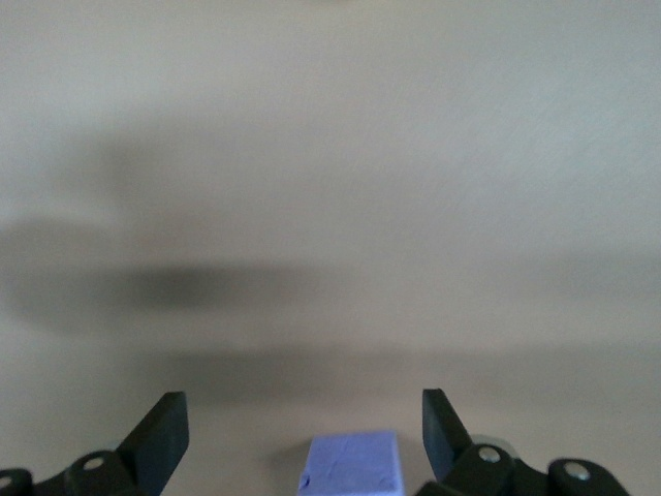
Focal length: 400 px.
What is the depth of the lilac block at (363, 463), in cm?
25.2
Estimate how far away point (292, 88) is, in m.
0.264
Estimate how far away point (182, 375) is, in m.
0.296
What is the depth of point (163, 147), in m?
0.280
